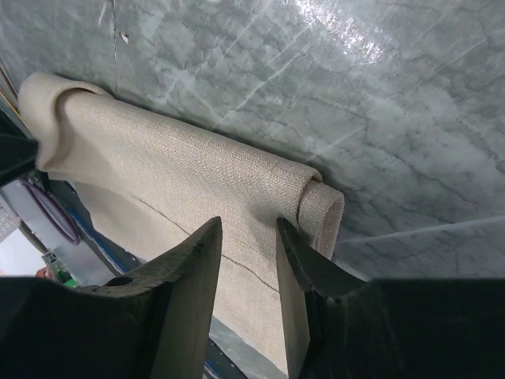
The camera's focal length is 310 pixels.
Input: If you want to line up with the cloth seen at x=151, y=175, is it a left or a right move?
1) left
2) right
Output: 1)
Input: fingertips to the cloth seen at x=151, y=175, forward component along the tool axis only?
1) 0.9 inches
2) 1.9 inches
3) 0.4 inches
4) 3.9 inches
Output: 2)
